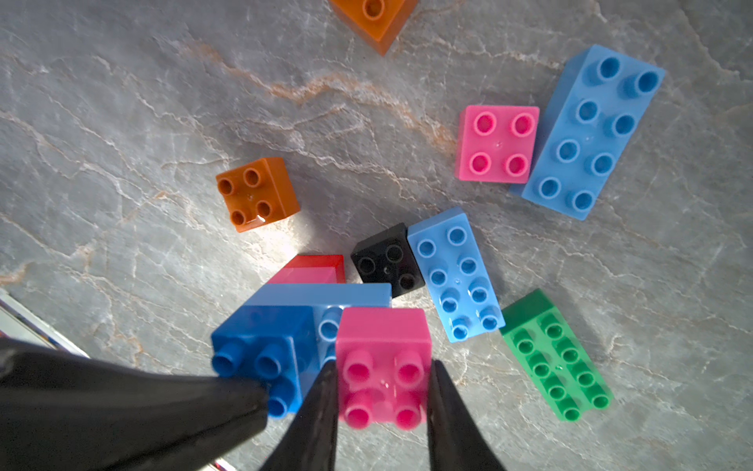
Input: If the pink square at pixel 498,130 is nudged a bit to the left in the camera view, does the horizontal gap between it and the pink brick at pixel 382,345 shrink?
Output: yes
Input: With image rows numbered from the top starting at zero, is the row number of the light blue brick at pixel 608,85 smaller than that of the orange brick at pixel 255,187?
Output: yes
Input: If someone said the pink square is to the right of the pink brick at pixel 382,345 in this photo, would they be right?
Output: yes
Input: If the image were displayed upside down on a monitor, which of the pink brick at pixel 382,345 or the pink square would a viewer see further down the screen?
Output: the pink square
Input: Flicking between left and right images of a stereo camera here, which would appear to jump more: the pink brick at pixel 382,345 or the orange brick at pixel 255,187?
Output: the pink brick
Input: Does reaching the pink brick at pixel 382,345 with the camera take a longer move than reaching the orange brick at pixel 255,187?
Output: no
